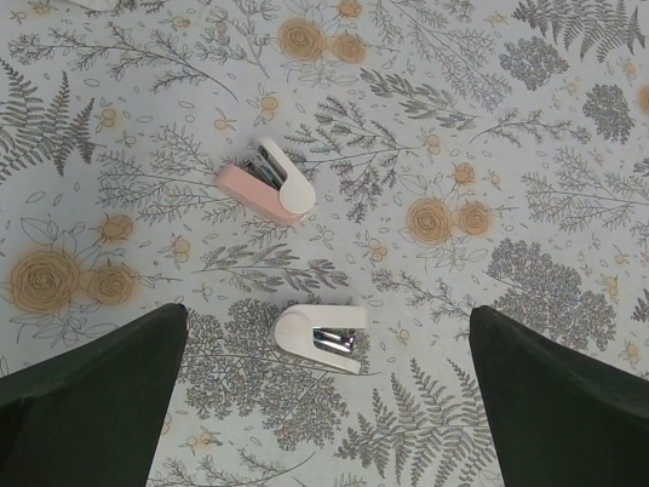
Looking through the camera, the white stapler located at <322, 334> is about 0.318m away.
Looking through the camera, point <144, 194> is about 0.335m away.
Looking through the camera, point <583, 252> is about 0.405m away.
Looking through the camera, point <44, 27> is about 0.346m away.
